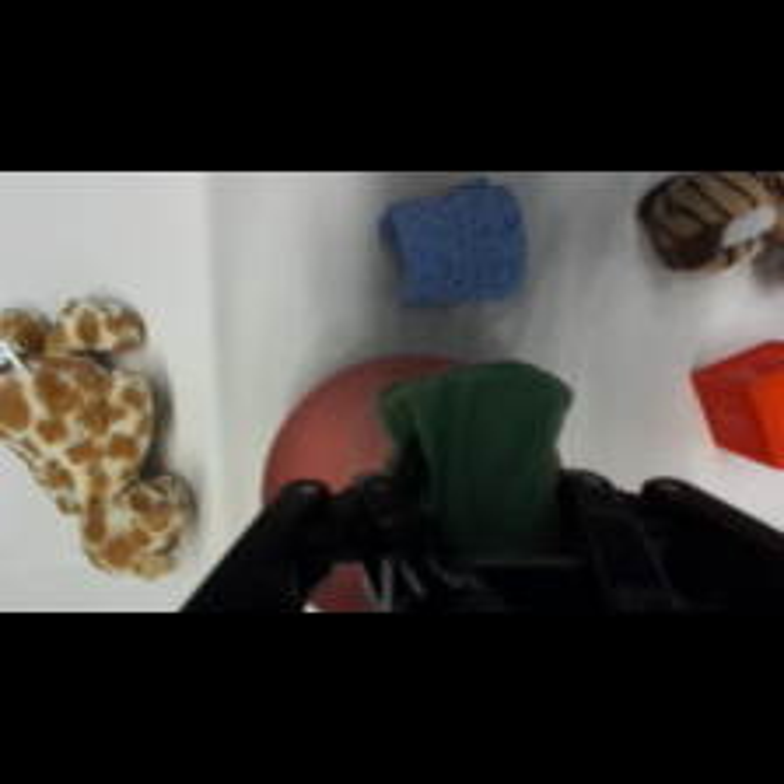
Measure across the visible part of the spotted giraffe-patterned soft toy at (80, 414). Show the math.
True span ~ 16.1 cm
Edges: (56, 323), (123, 573)
Span in the image = sqrt((123 - 56)**2 + (573 - 323)**2) = 259 px
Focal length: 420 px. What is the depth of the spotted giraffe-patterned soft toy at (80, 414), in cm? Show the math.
Distance from the camera = focal length * true span / span in the image = 420 * 16.1 / 259 = 26.1 cm
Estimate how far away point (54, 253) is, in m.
0.283
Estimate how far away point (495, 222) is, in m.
0.236
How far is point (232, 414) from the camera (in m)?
0.298
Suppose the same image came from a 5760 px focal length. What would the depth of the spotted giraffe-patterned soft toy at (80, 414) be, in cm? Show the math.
Distance from the camera = focal length * true span / span in the image = 5760 * 16.1 / 259 = 358.1 cm
